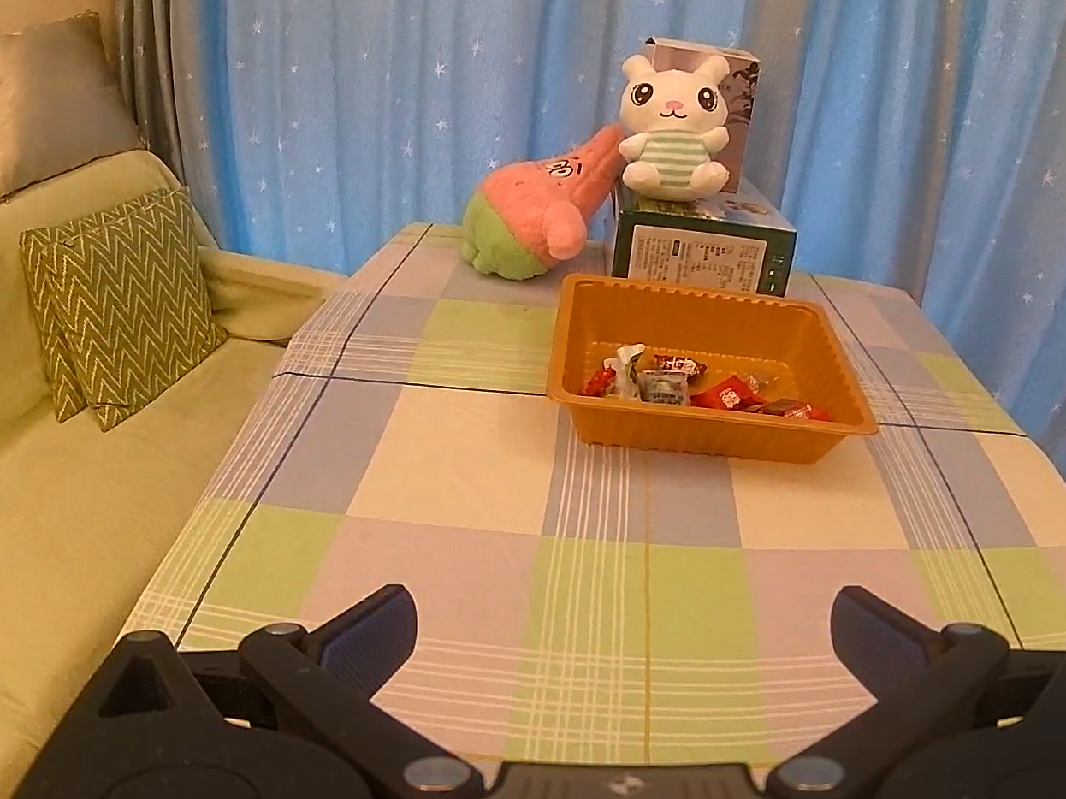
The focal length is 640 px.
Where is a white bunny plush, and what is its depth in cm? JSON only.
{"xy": [672, 126], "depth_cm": 65.4}
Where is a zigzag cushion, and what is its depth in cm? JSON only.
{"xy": [121, 305], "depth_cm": 90.4}
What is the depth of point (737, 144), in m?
0.75
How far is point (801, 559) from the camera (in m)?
0.46
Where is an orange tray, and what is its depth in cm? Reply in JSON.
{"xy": [839, 423], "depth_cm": 50.5}
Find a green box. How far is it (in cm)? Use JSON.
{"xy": [702, 258], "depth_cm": 70.1}
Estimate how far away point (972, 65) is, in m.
0.76
